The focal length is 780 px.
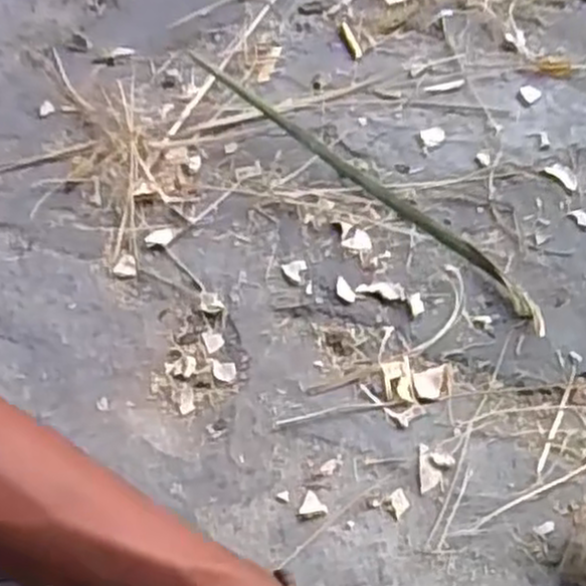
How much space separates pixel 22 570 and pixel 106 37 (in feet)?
2.868

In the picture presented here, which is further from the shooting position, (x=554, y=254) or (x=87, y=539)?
(x=554, y=254)

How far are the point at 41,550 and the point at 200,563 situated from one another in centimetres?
6.9

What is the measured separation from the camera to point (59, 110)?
1028mm

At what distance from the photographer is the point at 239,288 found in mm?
841

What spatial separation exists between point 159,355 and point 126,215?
182mm

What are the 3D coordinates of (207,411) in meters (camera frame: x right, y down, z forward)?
(-0.080, 0.116, 0.768)

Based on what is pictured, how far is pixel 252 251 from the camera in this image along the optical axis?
86.6 cm

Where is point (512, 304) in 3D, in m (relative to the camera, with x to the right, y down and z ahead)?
(0.217, 0.010, 0.762)

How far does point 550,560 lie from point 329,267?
0.373 m

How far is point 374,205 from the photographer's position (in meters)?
0.859

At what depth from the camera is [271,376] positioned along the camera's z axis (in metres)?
0.772

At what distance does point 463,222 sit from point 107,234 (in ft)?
1.257

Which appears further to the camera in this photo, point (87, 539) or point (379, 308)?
point (379, 308)

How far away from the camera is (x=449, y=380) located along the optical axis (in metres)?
0.731

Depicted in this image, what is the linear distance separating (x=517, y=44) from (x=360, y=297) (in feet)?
1.378

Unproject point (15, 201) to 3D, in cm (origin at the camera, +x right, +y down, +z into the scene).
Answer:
(-29.8, -9.2, 96.3)

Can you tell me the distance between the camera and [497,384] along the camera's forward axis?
721 mm

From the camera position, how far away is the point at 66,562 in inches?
14.27

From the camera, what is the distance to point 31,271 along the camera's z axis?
0.898m
